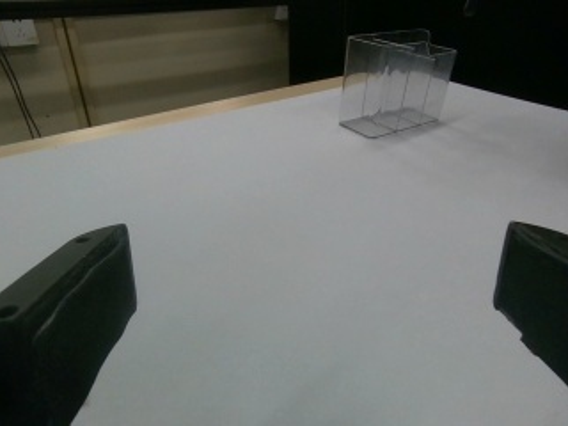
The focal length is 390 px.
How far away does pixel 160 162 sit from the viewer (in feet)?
1.221

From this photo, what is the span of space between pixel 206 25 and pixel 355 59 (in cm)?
134.8

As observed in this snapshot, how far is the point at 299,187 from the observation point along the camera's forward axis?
34.3 cm

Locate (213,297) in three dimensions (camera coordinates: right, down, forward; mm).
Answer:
(-42, 51, 230)

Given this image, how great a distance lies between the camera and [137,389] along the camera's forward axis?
0.586 ft

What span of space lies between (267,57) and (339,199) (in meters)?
1.666

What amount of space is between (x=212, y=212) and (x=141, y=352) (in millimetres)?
132

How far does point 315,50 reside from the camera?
4.635 ft

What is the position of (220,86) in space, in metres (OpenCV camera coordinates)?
(-0.286, -0.573, 1.727)

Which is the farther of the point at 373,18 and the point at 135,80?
the point at 135,80

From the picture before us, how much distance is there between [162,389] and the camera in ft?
0.589

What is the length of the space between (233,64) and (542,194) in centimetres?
158.2

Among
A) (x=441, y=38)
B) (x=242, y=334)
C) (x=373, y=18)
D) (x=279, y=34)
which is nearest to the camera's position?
(x=242, y=334)

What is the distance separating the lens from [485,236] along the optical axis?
0.961 feet

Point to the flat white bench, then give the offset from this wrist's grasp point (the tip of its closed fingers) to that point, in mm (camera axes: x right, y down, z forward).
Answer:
[272,231], offset (-17, 7, 175)

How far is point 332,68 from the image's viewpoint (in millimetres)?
1475

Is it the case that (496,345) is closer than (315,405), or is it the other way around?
(315,405)

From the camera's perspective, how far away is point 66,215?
29.1 centimetres
